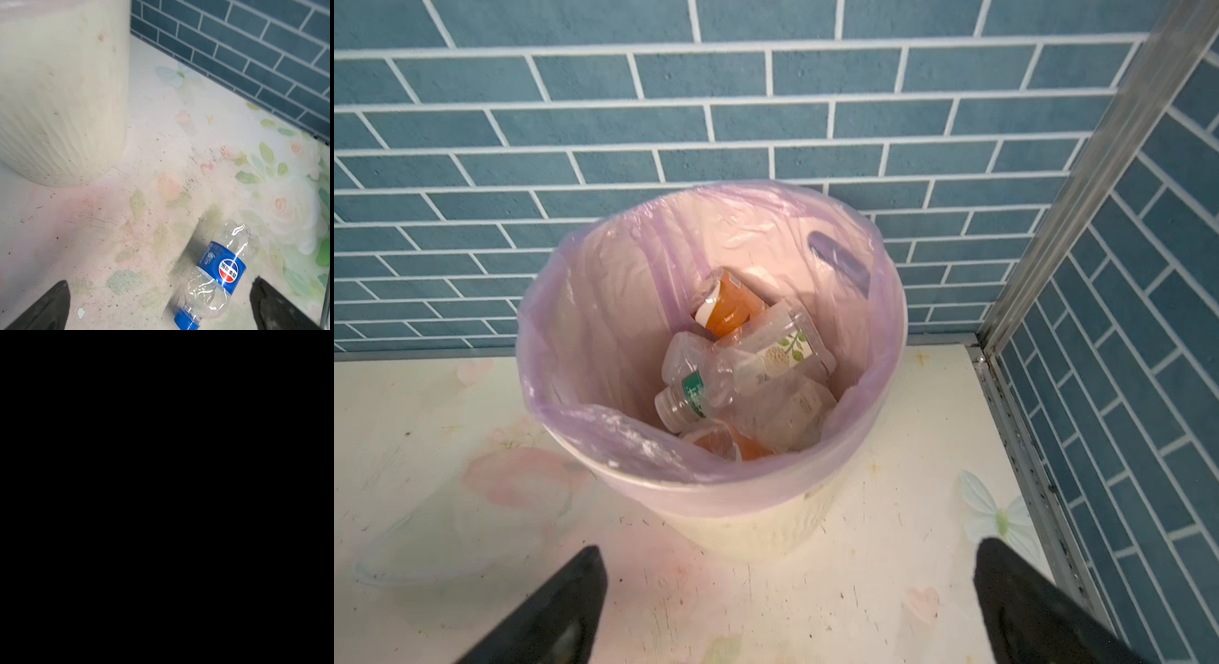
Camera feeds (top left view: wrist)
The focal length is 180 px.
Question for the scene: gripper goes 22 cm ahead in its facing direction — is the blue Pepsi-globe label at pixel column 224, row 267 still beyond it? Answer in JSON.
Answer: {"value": false}
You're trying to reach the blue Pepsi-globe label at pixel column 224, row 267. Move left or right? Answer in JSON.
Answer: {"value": "right"}
